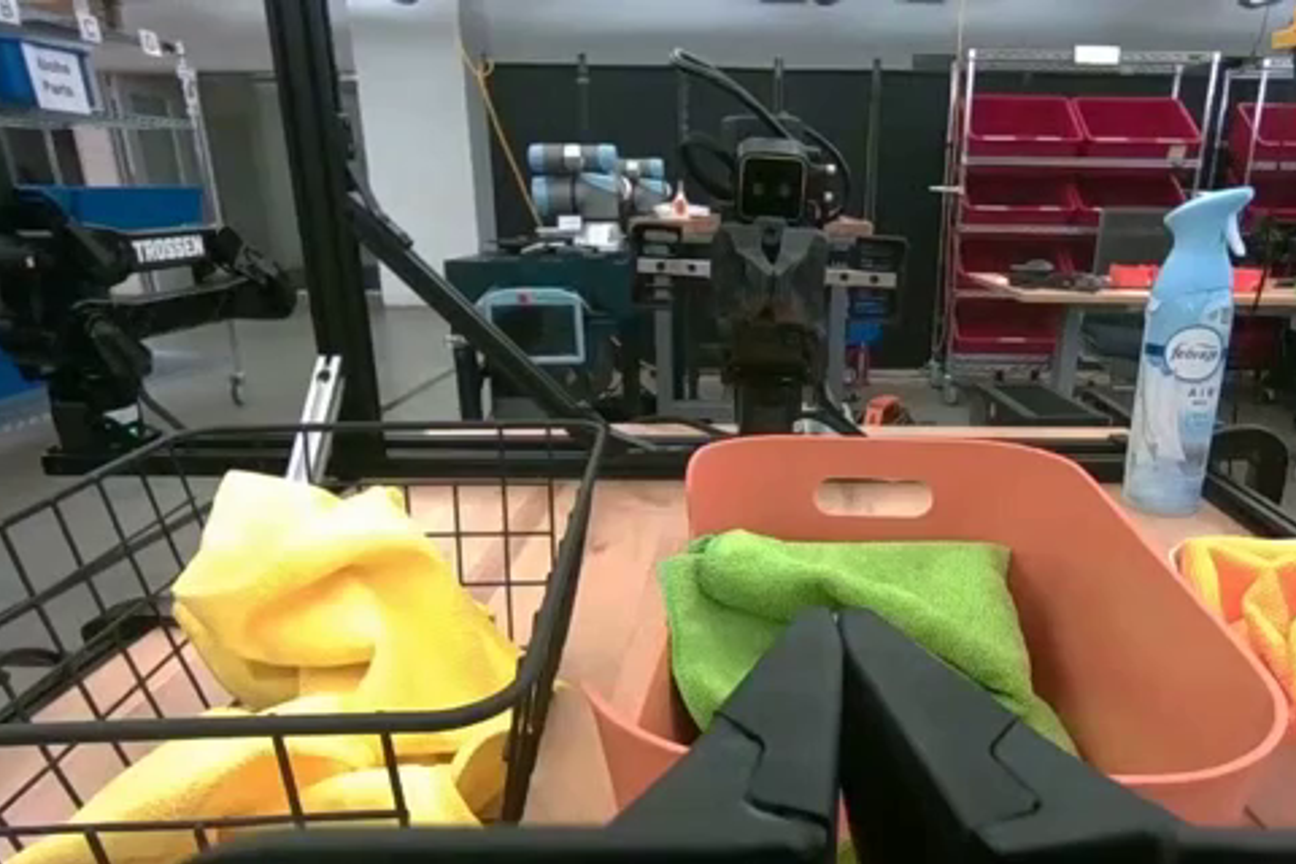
### What does the spray bottle measure lengthwise?
About 23.4 centimetres.

### Quick one: the orange tub or the spray bottle, which is farther out from the camera?
The spray bottle.

